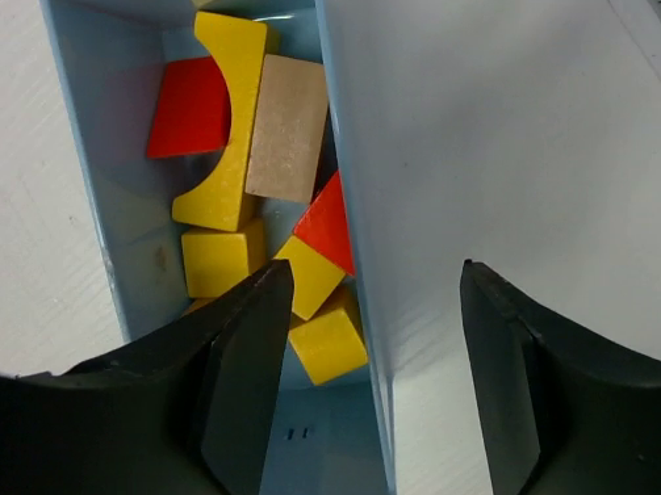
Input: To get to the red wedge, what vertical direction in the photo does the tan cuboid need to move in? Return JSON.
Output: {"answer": "down"}
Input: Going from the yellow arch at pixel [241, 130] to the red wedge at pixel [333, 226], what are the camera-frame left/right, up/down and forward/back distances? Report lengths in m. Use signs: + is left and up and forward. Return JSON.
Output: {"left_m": -0.033, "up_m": -0.034, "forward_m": 0.003}
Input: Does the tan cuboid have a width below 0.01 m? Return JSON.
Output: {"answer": false}
